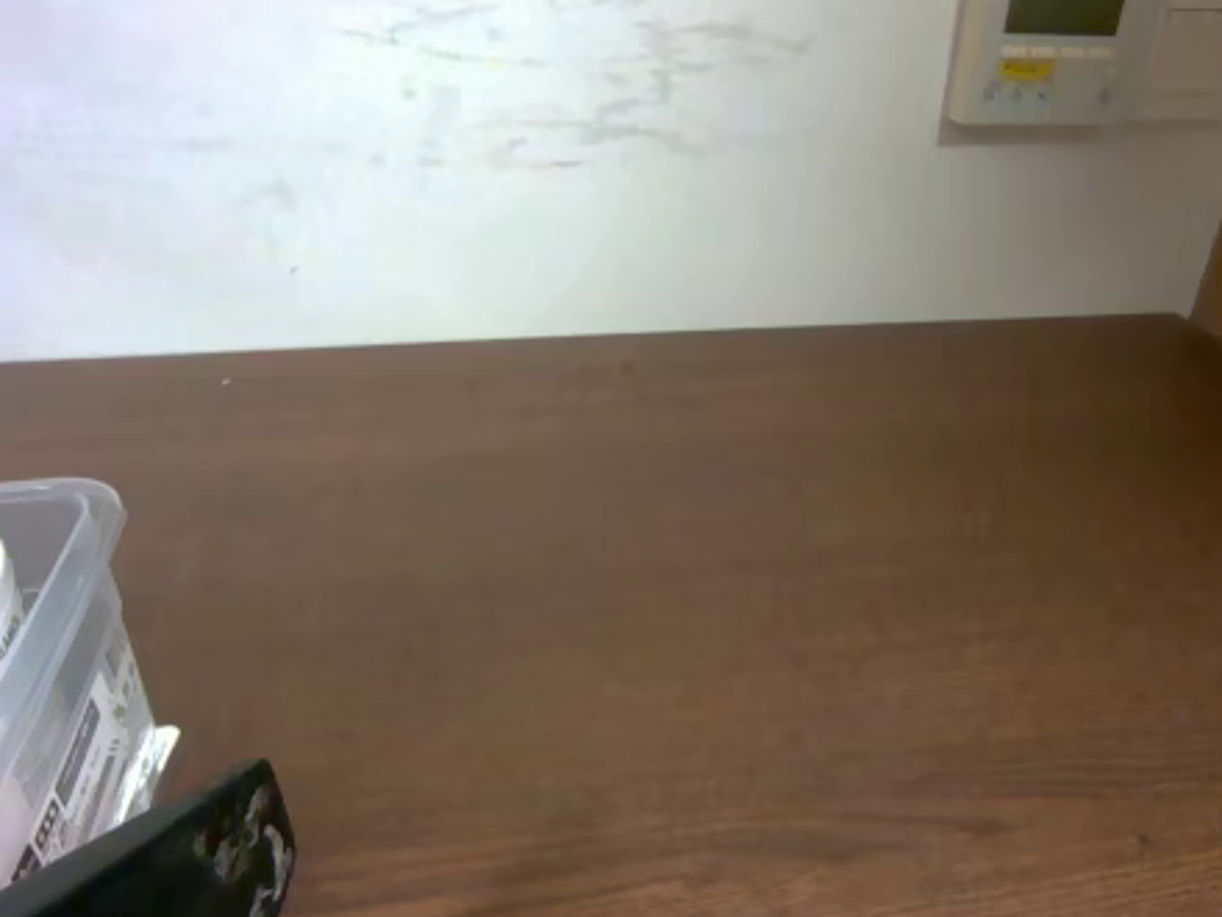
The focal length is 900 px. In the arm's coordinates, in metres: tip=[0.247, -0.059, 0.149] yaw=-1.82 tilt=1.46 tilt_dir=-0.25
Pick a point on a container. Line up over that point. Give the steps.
Container: at (45, 782)
Going straight down, the gripper lands: below the picture
Error right in the picture ≈ -0.154 m
Error up in the picture ≈ 0.077 m
Picture right, in the arm's axes = (cos(yaw), sin(yaw)) = (cos(-1.82), sin(-1.82)) = (-0.247, -0.969)
Picture up, in the arm's axes = (-sin(yaw), cos(yaw)) = (0.969, -0.247)
Move = error right * picture right + error up * picture up = -0.154 * (-0.247, -0.969) + 0.077 * (0.969, -0.247) = (0.113, 0.130) m
Goal = tip + move = (0.247, -0.059) + (0.113, 0.130) = (0.360, 0.071) m
Distance to move = sqrt(0.113^2 + 0.130^2) = 0.172 m
Lined up to begin with (within 0.02 m)? 0.172 >= 0.02, so no
